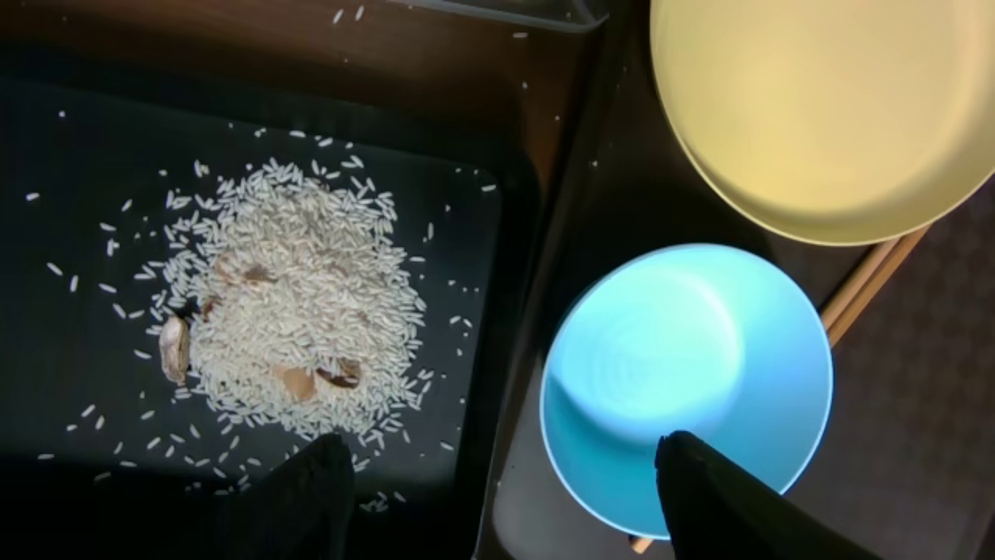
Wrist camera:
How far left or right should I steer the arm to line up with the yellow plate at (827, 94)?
Right by 15.3 centimetres
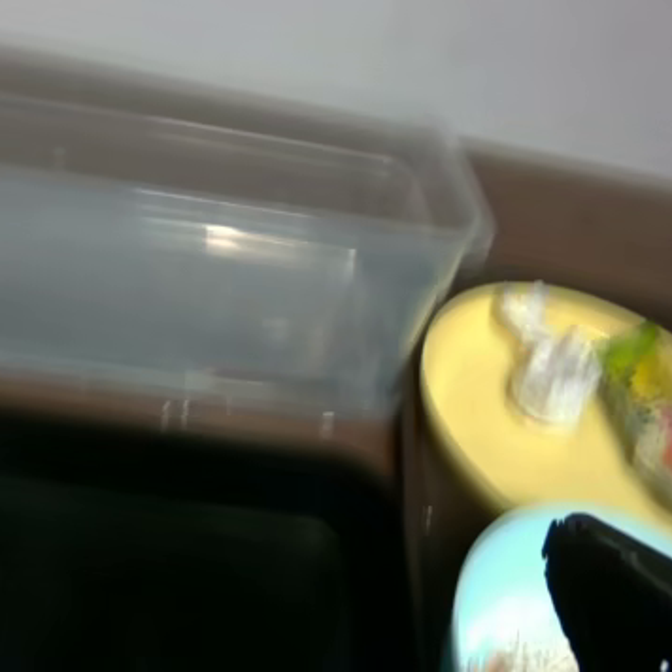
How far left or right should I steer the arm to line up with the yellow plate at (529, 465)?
Right by 12.7 centimetres
